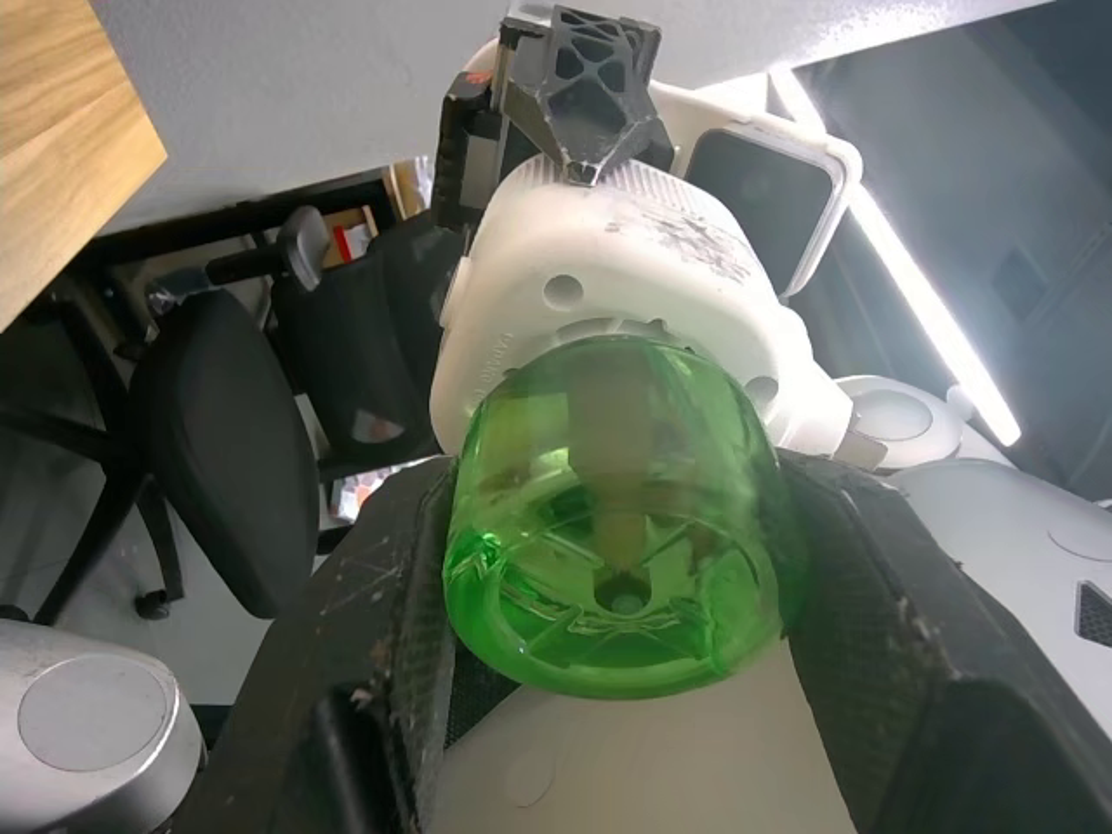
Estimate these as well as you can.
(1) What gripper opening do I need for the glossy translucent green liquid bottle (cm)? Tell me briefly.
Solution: 4.0cm, roughly.
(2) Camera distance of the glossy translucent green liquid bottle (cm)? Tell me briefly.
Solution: Its depth is about 7.8cm.
